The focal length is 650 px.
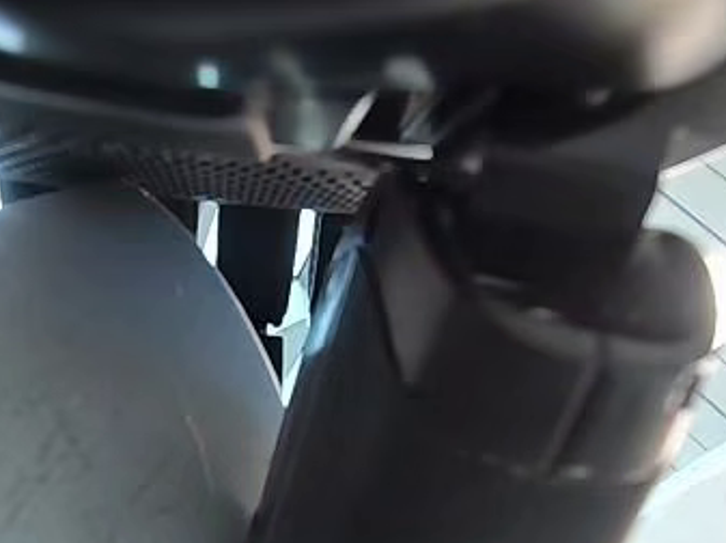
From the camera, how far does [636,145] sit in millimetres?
56

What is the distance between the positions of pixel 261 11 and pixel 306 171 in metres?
0.031

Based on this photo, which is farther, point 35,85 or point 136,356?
point 136,356

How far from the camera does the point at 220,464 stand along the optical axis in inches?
2.92

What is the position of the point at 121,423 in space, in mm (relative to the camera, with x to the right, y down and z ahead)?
(-27, 17, 70)

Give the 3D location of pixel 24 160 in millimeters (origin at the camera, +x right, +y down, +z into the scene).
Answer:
(-39, -13, 74)

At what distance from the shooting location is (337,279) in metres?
0.061

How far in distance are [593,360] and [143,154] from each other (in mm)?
49

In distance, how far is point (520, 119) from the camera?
5.6cm

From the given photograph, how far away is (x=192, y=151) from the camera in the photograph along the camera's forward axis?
0.203 feet

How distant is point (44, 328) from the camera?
70 mm

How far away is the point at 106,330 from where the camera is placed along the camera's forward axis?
73 mm

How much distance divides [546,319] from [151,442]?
46 mm

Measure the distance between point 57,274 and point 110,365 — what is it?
13mm

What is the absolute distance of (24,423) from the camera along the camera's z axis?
0.066m

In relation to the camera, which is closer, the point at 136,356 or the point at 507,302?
the point at 507,302

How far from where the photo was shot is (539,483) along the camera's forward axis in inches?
2.12

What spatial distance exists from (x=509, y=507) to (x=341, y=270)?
25 millimetres

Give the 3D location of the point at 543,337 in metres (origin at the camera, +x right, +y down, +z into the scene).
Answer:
(0.013, 0.005, 0.050)
